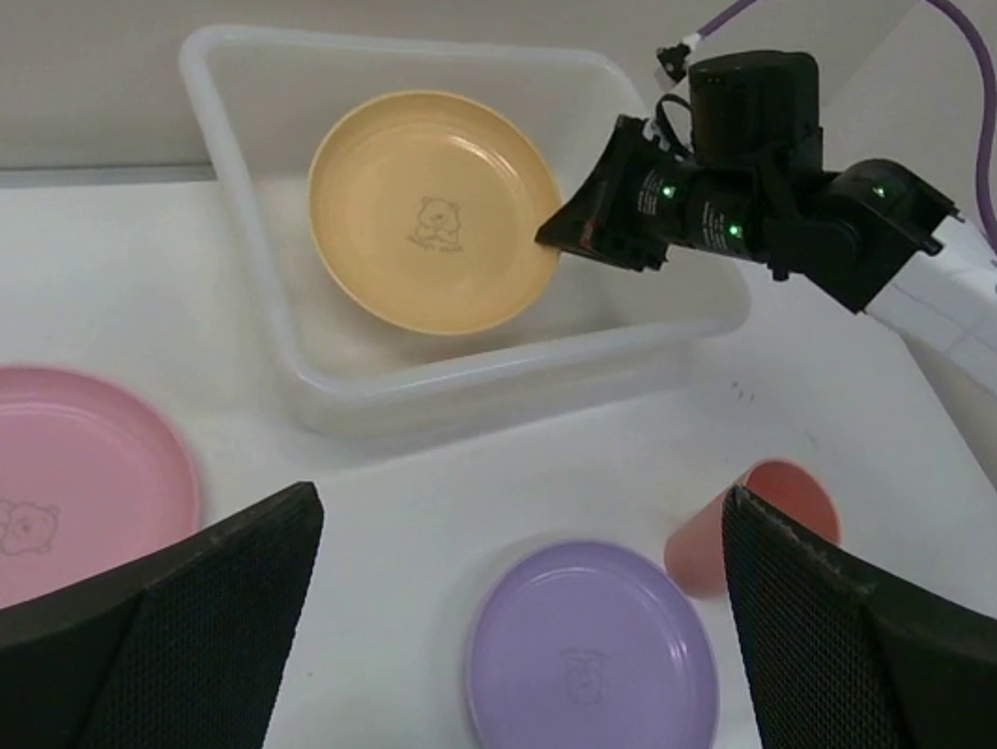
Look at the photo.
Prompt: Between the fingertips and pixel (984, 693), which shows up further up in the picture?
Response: The fingertips

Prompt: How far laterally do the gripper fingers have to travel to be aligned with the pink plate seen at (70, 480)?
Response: Left: 29.7 cm

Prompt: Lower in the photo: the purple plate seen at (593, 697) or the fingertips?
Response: The purple plate seen at (593, 697)

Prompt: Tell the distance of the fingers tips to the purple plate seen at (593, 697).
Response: Roughly 43.2 cm

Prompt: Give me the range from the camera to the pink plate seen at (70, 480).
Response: Roughly 46.0 cm

